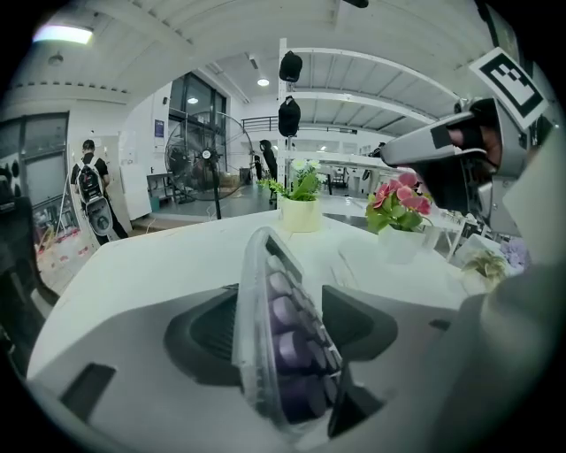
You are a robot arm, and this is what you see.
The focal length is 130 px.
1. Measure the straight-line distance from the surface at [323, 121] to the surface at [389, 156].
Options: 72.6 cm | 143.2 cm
143.2 cm
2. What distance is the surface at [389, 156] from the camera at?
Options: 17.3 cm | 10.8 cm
10.8 cm
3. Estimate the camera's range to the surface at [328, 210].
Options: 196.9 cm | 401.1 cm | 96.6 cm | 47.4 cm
96.6 cm
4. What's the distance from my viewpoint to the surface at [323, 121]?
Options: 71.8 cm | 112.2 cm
112.2 cm
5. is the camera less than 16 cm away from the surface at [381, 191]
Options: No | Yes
No
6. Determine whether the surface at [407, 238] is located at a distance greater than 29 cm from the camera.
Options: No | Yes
No
